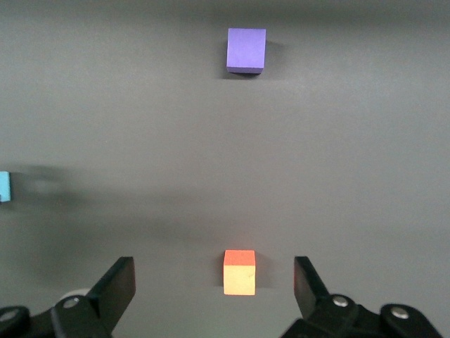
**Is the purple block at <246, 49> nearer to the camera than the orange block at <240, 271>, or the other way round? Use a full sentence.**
Between the orange block at <240, 271> and the purple block at <246, 49>, the lens is nearest to the purple block.

